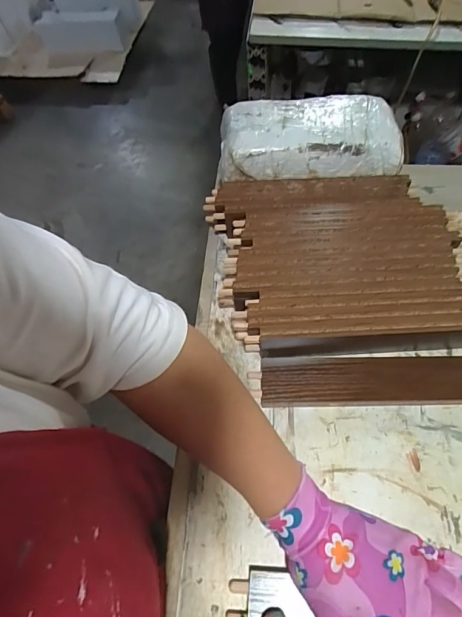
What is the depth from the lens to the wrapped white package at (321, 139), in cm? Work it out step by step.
Opposite edges: (220, 142), (402, 134)
Real size parallel to the image plane ~ 25.3 cm
Apparent size = sqrt((402 - 220)**2 + (142 - 134)**2) = 182 px
Focal length ~ 360 px
Distance = focal length * real size / apparent size = 360 * 25.3 / 182 = 50.0 cm
